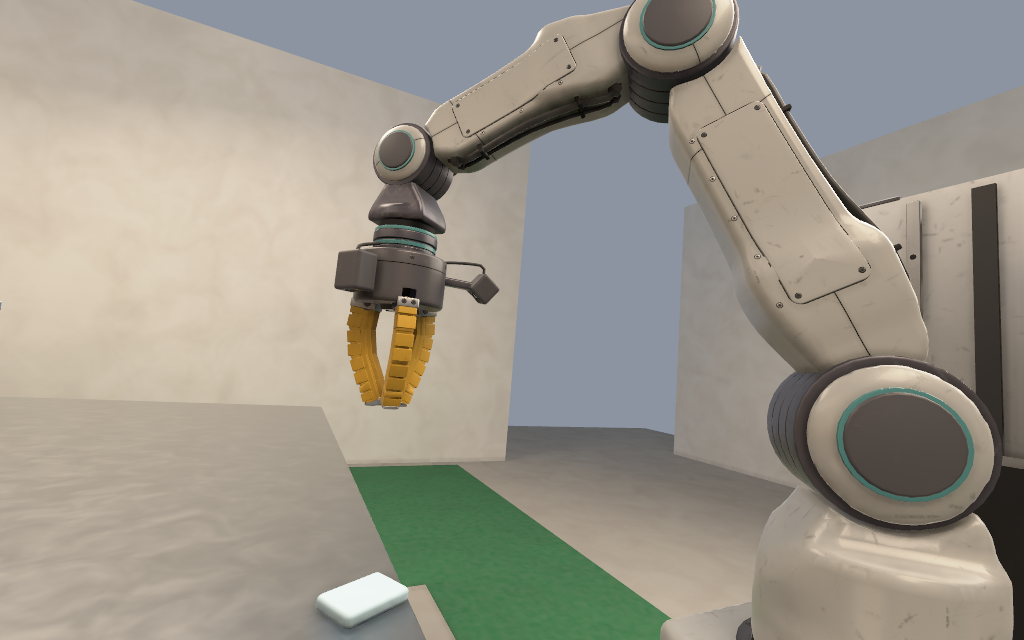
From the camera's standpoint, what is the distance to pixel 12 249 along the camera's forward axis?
3.31 meters

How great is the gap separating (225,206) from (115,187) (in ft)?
2.47

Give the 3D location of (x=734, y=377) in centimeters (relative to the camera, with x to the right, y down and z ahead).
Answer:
(277.5, 71.7, 558.2)

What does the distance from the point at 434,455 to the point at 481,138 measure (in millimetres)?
4533

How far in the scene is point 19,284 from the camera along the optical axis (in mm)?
3320

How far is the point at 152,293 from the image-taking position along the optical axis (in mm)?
3663

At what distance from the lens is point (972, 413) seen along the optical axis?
26.1 centimetres

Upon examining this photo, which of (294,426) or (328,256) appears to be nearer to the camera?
(294,426)

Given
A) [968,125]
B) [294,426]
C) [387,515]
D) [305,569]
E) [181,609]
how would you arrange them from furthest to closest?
[968,125], [387,515], [294,426], [305,569], [181,609]

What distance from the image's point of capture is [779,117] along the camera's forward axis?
1.091 feet

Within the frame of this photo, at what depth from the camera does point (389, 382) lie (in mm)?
411

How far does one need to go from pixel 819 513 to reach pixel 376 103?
509.5 centimetres

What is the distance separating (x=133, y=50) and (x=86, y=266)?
1.83 meters

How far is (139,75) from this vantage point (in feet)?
12.16

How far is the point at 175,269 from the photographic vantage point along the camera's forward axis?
3739 millimetres

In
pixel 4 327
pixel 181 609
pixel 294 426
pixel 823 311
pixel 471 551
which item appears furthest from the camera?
pixel 4 327

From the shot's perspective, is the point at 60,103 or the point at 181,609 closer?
the point at 181,609

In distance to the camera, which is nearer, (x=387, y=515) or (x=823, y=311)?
(x=823, y=311)

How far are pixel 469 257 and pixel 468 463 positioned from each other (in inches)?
86.38

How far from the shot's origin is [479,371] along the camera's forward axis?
4870 millimetres

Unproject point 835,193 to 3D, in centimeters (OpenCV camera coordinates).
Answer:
(22.9, -8.9, 31.7)

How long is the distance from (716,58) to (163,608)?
648mm

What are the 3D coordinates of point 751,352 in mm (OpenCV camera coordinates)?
(2897, 393, 5415)
